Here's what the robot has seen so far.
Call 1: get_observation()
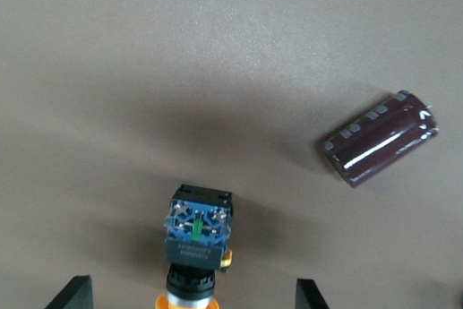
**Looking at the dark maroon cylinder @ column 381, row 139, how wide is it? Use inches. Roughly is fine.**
1 in

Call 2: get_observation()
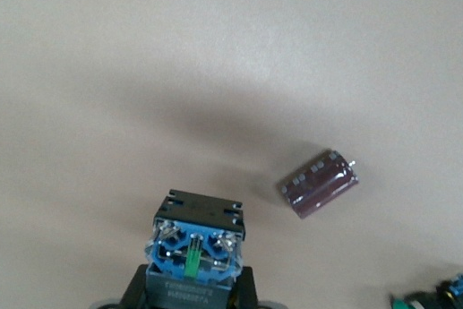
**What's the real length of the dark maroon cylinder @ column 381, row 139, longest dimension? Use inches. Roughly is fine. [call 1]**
2 in

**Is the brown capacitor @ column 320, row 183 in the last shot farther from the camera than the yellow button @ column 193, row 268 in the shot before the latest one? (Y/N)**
Y

